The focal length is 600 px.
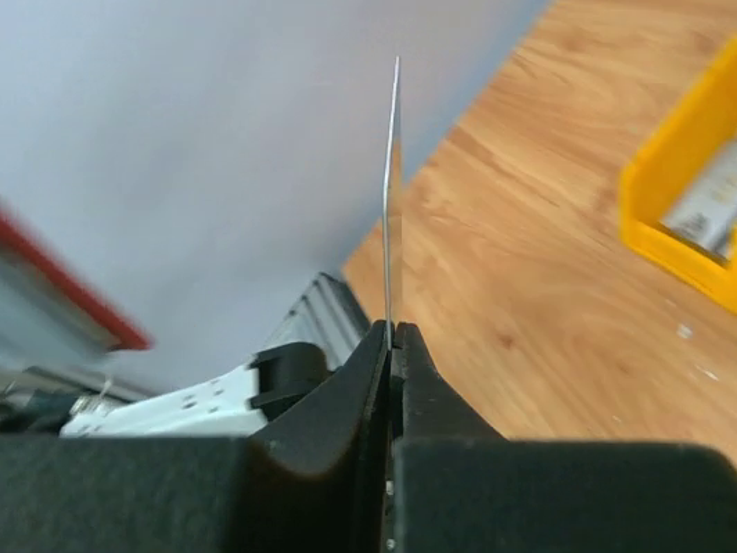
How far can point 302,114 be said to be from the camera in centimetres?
79.3

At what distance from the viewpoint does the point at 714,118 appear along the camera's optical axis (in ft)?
1.455

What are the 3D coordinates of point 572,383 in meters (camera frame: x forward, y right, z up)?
(0.495, 0.174, -0.091)

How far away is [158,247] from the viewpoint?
32.27 inches

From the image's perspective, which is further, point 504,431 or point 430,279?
point 430,279

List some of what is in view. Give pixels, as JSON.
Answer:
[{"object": "card", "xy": [394, 193]}]

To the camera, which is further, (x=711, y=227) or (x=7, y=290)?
(x=711, y=227)

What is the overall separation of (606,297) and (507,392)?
4.93 inches

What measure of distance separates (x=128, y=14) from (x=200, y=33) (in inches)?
3.05

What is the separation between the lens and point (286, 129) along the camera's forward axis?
2.610 feet

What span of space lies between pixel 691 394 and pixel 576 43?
0.463 m

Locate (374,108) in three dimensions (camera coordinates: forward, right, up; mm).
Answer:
(817, 10, 231)

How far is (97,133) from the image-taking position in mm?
729

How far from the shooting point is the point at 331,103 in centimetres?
79.6

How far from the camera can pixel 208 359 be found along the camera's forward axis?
92.9 centimetres

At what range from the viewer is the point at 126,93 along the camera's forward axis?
0.718 metres

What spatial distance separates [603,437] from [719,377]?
3.88 inches

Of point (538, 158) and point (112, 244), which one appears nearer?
point (538, 158)
